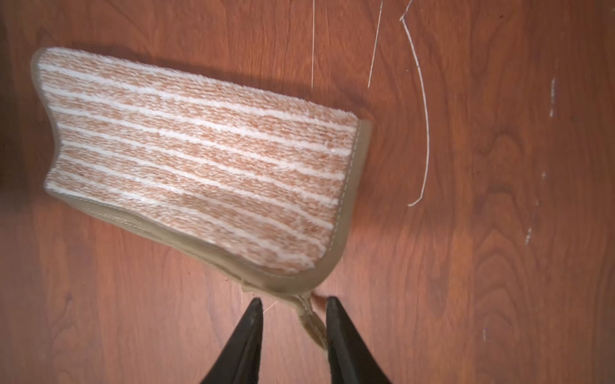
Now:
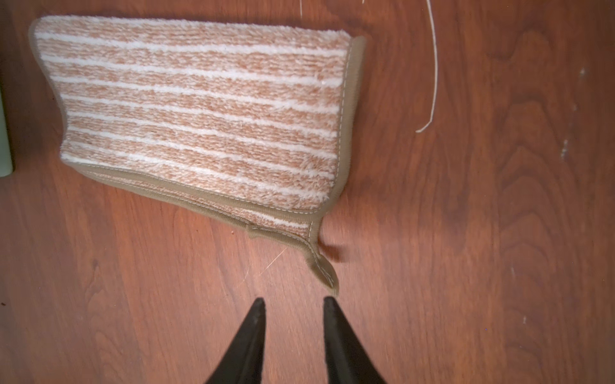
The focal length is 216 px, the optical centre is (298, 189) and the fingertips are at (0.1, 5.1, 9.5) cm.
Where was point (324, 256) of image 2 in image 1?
[317, 313]
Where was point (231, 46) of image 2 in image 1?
[246, 106]
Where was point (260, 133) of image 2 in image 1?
[258, 188]
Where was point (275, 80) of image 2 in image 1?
[285, 142]
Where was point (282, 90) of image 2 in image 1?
[290, 152]
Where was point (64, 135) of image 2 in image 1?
[54, 163]
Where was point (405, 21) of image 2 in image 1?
[404, 109]
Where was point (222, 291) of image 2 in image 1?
[210, 337]
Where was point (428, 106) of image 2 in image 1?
[419, 184]
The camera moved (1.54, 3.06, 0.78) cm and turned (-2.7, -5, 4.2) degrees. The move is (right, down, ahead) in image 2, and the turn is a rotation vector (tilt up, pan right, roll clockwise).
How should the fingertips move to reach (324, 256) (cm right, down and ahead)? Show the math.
Match in image 1: (317, 313)
Lens distortion: small, but non-square pixels can throw off triangulation
Estimated depth ~ 15.8 cm
Right of the camera ~ 1.9 cm
Down from the camera ~ 4.6 cm
From the fingertips = (right, down, depth) - fingertips = (1.9, 4.6, 15.8) - (0.1, 5.1, 9.5) = (1.8, -0.5, 6.3) cm
Between the fingers? no
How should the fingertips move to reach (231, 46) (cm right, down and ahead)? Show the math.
Match in image 1: (246, 106)
Lens distortion: small
Corrected for the turn = (246, 106) rotated by (2.7, 5, -4.2) degrees = (259, 99)
Parallax in y = 99 - 46 = 53 px
Pixels from centre = 99 - 189 = -90 px
Depth = (focal length * move down - pixels from centre * move ahead) / parallax = (216 * 3.06 - (-90) * 0.78) / 53 = (660.96 - (-70.2)) / 53 = 731.16 / 53 = 13.8 cm
Right of the camera ~ -4.3 cm
Down from the camera ~ -8.5 cm
From the fingertips = (right, down, depth) - fingertips = (-4.3, -8.5, 13.8) - (0.1, 5.1, 9.5) = (-4.4, -13.6, 4.3) cm
Between the fingers? no
